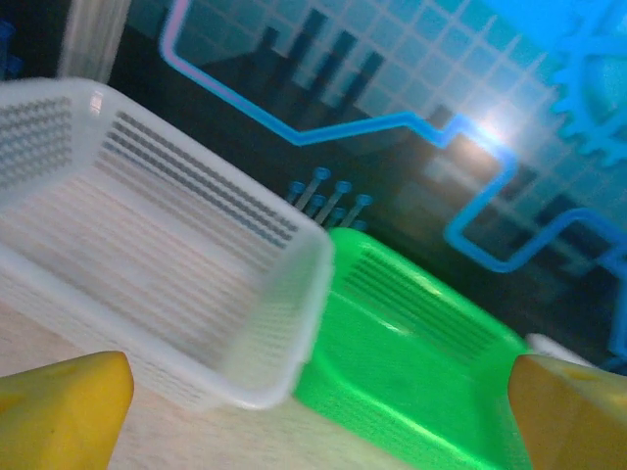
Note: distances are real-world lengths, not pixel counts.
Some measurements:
- Let me check the distance from the spot at pixel <602, 358> to the spot at pixel <123, 18>.
- roughly 35.9 in
- I want to know how far the spot at pixel <262, 97> is from the spot at pixel <445, 77>.
- roughly 9.3 in
- When you look at this picture and think about how far things are from the camera, which would you say is nearer, the spot at pixel <262, 97> or the spot at pixel <129, 308>?
- the spot at pixel <129, 308>
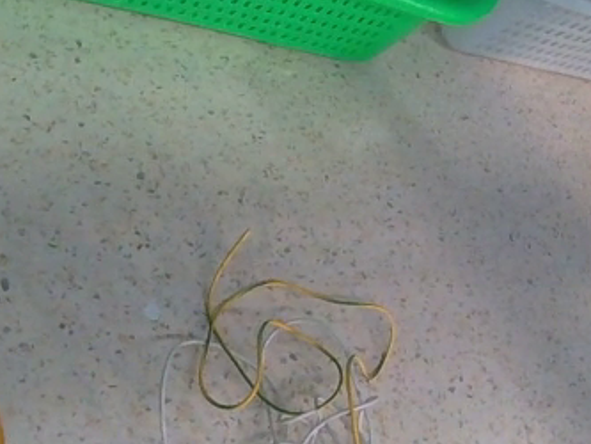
- Let me check the distance from the spot at pixel <588, 174> to the spot at pixel <575, 47>.
- roughly 4.0 in
- I want to know how far the spot at pixel <16, 70> is from the spot at pixel <313, 329>.
- roughly 7.8 in
- When you look at this picture and think about how far things are from the camera, which would you say is nearer, the spot at pixel <575, 47> or the spot at pixel <371, 292>?
- the spot at pixel <371, 292>
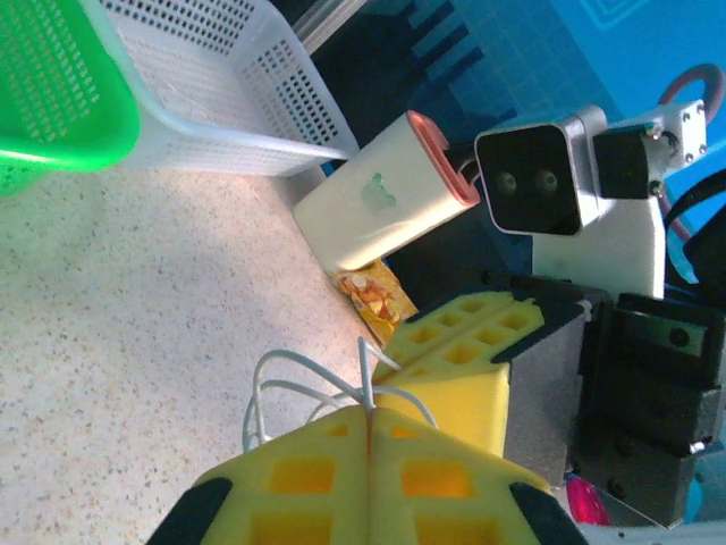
- Let me check the distance from the spot at pixel <144, 211> to the spot at pixel <177, 491>.
- roughly 9.4 in
- I want to know how far the spot at pixel <44, 117> is from the spot at pixel <416, 228>.
- roughly 14.7 in
- When you look at this picture and think about how far things are from the camera, which would you say is nearer, the spot at pixel <416, 228> or the spot at pixel <144, 211>?
- the spot at pixel <144, 211>
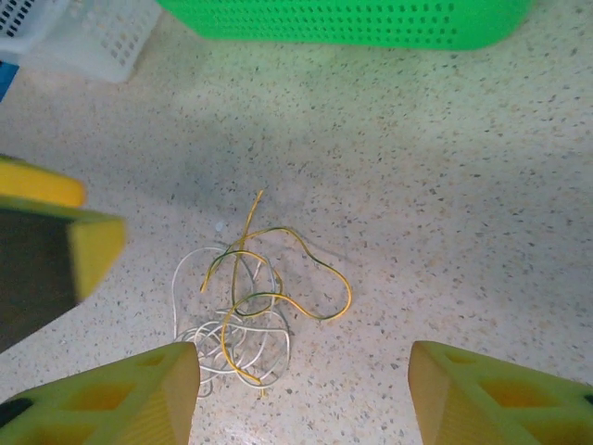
- Let me check the distance from the spot at pixel <417, 114> to the spot at pixel <289, 363>.
- roughly 7.7 in
- I want to know how far the spot at pixel <466, 321> is from the spot at pixel <59, 175>.
- roughly 10.0 in
- When you look at this picture and think about how far things are from the camera, which would you say is nearer, the spot at pixel <417, 114> or the spot at pixel <562, 113>?
- the spot at pixel <562, 113>
